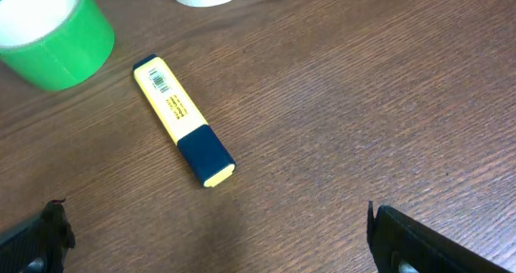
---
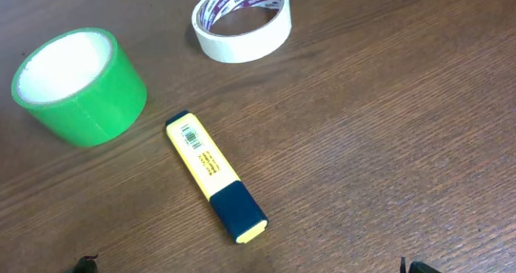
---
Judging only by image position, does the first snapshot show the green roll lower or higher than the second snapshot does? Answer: higher
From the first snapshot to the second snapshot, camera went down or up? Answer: up
